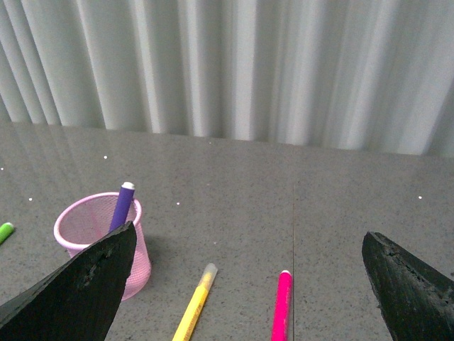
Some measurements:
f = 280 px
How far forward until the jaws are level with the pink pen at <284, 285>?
14.3 cm

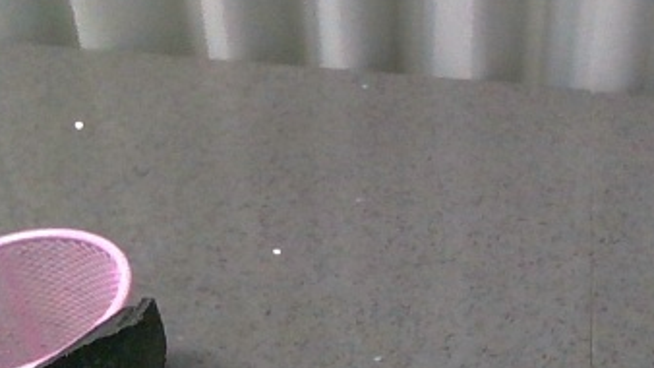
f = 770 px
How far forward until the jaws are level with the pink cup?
18.8 cm

